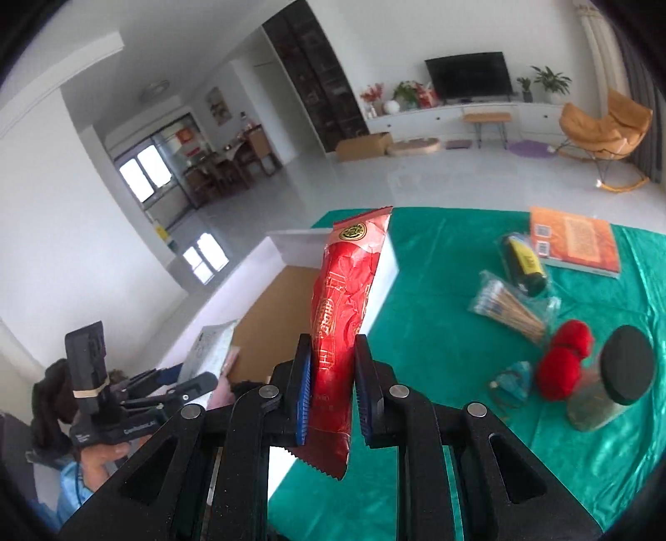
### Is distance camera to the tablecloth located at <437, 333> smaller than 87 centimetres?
yes

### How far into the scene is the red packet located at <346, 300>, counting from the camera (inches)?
around 4.2 inches

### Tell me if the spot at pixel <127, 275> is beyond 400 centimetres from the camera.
no

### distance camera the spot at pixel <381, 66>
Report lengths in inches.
around 86.5 inches

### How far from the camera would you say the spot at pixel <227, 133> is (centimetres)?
around 431.9 centimetres

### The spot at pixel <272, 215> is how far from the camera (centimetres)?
around 262.9 centimetres

